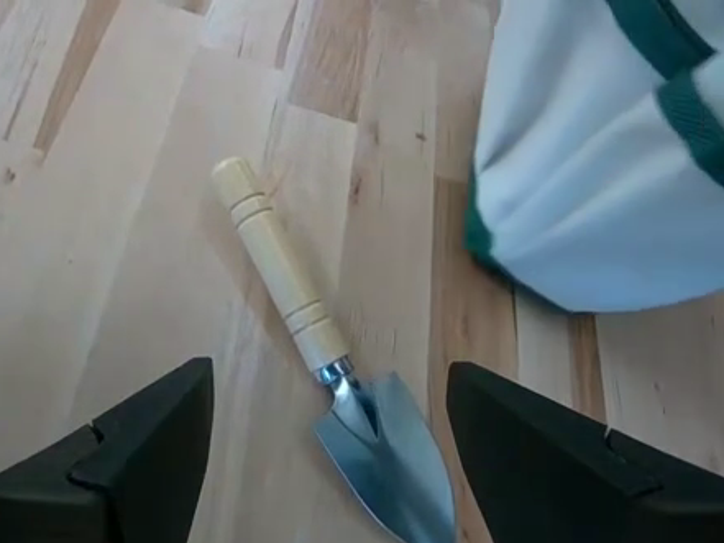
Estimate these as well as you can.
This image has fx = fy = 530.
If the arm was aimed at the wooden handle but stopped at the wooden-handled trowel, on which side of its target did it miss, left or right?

right

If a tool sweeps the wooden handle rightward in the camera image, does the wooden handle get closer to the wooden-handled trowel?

yes

